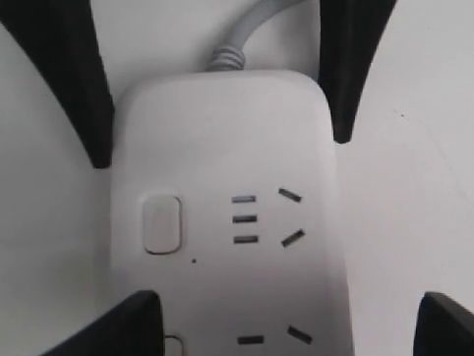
Q: In your own frame, how far and which ways do you need to move to touch the power strip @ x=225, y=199, in cm?
A: left: 1.9, up: 2.6 and forward: 4.1
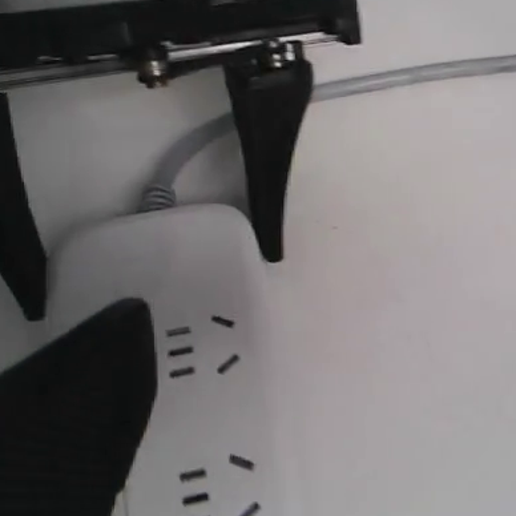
Q: In your own frame, how far and which ways do you need to move to touch the power strip, in cm?
A: left: 4.2, down: 7.3 and forward: 5.2
